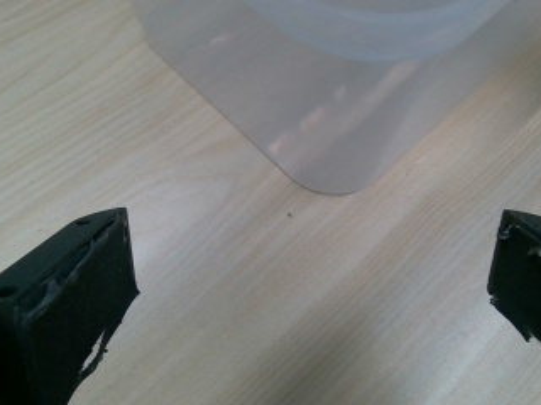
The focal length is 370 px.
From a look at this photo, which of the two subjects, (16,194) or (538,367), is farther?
(16,194)

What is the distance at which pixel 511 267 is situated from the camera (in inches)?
3.16

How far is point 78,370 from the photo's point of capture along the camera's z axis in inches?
2.84

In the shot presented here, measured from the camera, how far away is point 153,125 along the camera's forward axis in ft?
0.650

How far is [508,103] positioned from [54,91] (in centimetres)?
25.3

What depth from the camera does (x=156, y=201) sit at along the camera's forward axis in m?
0.179

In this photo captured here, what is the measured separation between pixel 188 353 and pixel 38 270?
0.099 meters

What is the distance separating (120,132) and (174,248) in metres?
0.074

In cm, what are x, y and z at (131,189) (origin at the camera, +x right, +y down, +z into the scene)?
(-6.9, -0.6, 18.2)

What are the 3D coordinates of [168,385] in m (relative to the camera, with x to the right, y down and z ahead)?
(-0.040, 0.073, 0.145)

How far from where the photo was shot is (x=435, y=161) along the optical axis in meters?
0.184

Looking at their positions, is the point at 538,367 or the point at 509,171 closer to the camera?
the point at 538,367

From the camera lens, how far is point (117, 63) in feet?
0.715

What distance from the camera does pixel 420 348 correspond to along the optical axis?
0.147 metres

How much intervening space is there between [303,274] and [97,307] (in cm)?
9.9

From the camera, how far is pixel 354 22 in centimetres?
8.7

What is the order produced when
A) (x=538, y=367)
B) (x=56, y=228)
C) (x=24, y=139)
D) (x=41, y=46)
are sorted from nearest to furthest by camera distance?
(x=538, y=367) < (x=56, y=228) < (x=24, y=139) < (x=41, y=46)
